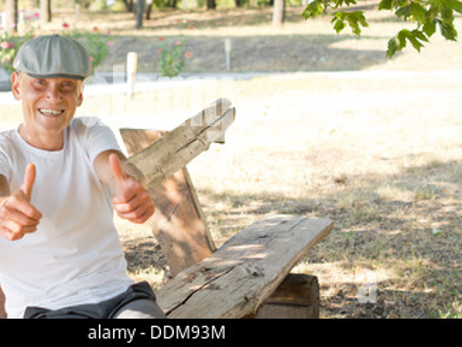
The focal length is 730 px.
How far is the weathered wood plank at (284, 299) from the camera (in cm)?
375.2
